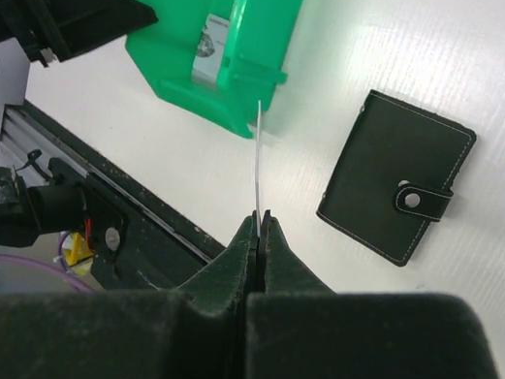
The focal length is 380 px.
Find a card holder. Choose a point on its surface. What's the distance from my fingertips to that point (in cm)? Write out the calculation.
Where the fingertips would meet: pixel (262, 225), depth: about 14.9 cm
Card holder: pixel (403, 155), depth: about 26.1 cm
Ahead = object depth - fingertip depth = 26.1 - 14.9 = 11.2 cm
Right of the fingertips: about 9.3 cm
Down from the fingertips: about -3.3 cm
Distance = sqrt(ahead^2 + right^2 + down^2) = sqrt(11.2^2 + 9.3^2 + (-3.3)^2) = 14.9 cm
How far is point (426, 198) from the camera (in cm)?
24.0
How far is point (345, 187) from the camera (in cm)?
28.6
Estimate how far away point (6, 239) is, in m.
0.42
